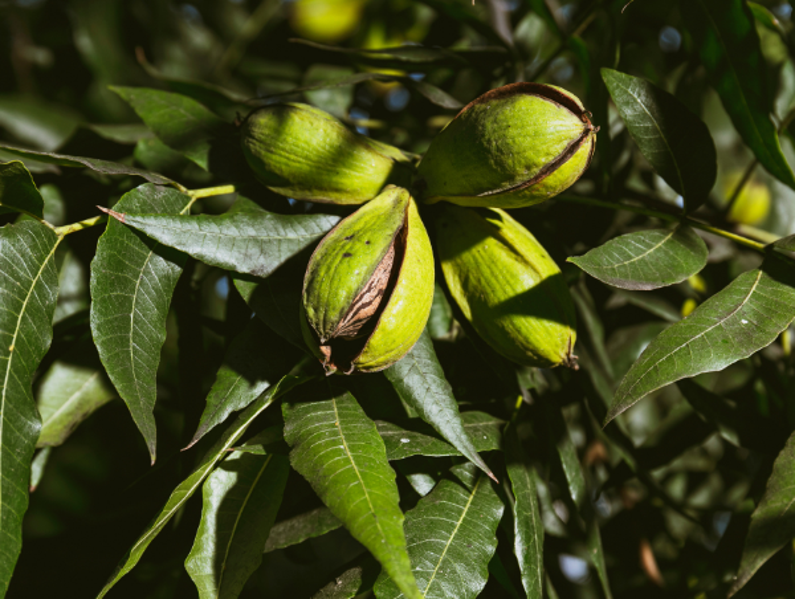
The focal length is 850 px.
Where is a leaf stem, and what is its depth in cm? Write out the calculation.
Position in the image: (667, 217)
Edges: (558, 196), (765, 244)
Apparent size = sqrt((765 - 558)^2 + (244 - 196)^2) = 212 px
True size: about 6.1 cm
Distance from the camera = focal length * true size / apparent size = 850 * 6.1 / 212 = 24.5 cm
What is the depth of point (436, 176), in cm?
22.2
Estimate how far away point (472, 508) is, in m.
0.221
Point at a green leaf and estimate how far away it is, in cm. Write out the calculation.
Position in the image: (134, 302)
Edges: (142, 186), (153, 461)
Apparent size = sqrt((153 - 142)^2 + (461 - 186)^2) = 275 px
True size: about 6.9 cm
Distance from the camera = focal length * true size / apparent size = 850 * 6.9 / 275 = 21.3 cm
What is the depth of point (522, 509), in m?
0.221
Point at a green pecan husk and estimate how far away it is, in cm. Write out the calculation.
Position in the image: (369, 286)
Edges: (341, 371), (403, 188)
Apparent size = sqrt((403 - 341)^2 + (371 - 188)^2) = 193 px
True size: about 4.6 cm
Distance from the camera = focal length * true size / apparent size = 850 * 4.6 / 193 = 20.3 cm
